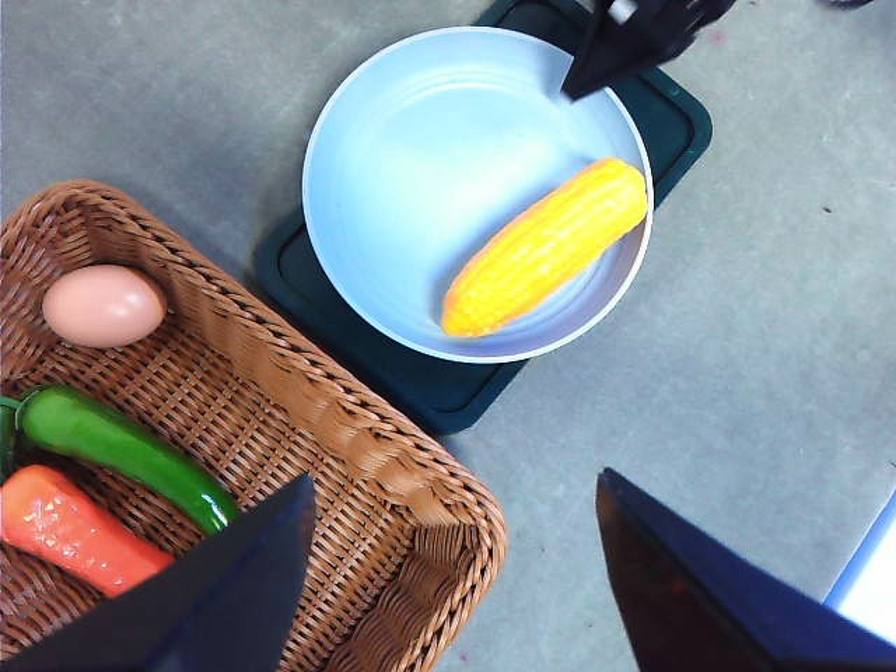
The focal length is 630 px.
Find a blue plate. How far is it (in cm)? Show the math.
Pixel: (452, 129)
Edges: (354, 72), (601, 318)
Size in pixels = √((601 - 354)² + (318 - 72)²) = 349 px
Physical size ≈ 20.5 cm
Depth = focal length · physical size / size in pixels = 630 · 20.5 / 349 = 37.0 cm
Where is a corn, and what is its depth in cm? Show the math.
Pixel: (567, 230)
Edges: (442, 327), (639, 172)
Size in pixels = √((639 - 442)² + (327 - 172)²) = 251 px
Physical size ≈ 14.0 cm
Depth = focal length · physical size / size in pixels = 630 · 14.0 / 251 = 35.1 cm
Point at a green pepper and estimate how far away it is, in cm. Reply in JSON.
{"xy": [58, 416], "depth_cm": 32.1}
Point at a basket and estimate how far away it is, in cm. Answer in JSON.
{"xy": [228, 384], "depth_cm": 35.9}
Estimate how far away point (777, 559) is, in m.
0.370
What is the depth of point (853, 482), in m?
0.380
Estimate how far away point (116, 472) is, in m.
0.326
